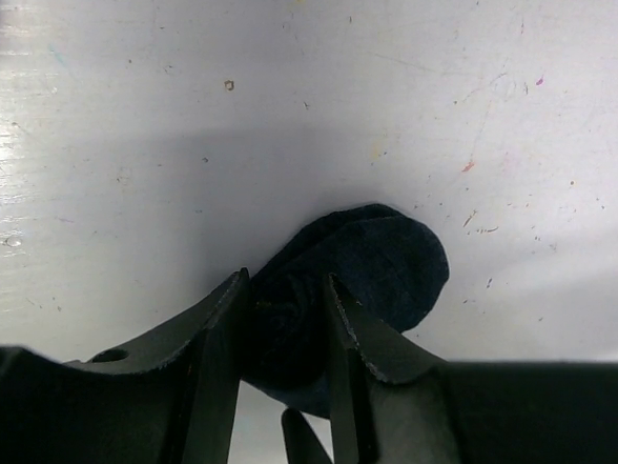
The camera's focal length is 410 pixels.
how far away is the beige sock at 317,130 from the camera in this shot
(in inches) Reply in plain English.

The camera can't see the beige sock from here.

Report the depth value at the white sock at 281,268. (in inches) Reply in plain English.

I can't answer that: there isn't a white sock in the photo.

